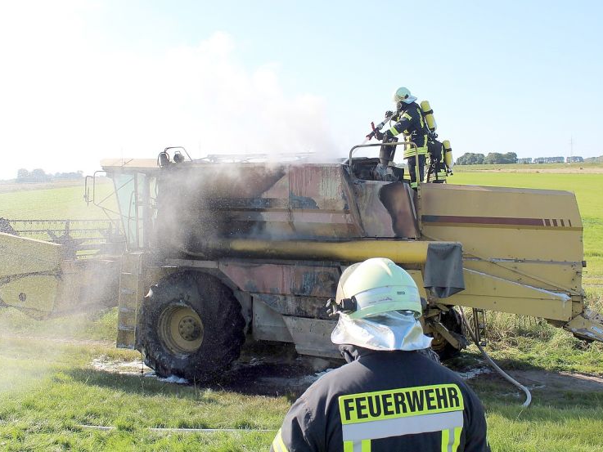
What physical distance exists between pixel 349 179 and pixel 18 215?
26644 mm

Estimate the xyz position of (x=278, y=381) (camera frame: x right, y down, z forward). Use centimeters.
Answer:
(-29, 198, 886)

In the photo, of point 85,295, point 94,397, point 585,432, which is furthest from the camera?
point 85,295

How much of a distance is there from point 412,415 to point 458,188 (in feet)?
20.1

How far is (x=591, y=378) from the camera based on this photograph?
8721mm

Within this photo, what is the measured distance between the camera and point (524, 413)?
6.63 m

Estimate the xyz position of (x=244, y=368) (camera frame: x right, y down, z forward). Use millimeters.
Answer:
(-779, 1942, 9496)

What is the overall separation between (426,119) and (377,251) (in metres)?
2.43

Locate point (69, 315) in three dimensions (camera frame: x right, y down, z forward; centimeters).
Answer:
(-349, 135, 1062)

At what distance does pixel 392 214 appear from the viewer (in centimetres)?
805

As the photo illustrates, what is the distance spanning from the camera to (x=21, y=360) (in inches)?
355

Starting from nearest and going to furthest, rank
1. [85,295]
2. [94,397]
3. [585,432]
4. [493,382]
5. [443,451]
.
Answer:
[443,451], [585,432], [94,397], [493,382], [85,295]

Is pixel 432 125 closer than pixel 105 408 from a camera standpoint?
No

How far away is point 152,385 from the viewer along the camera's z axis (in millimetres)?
8257

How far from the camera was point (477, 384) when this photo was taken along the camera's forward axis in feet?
27.7

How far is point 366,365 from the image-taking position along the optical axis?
2.31 metres

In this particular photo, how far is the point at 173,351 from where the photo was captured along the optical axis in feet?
29.8

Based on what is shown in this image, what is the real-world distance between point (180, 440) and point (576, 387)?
199 inches

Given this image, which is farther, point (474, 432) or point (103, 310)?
point (103, 310)

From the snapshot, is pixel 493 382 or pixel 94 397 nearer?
pixel 94 397

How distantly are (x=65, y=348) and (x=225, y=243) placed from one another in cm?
332

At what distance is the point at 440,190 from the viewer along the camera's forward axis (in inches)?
321

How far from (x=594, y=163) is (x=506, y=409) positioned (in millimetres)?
78102
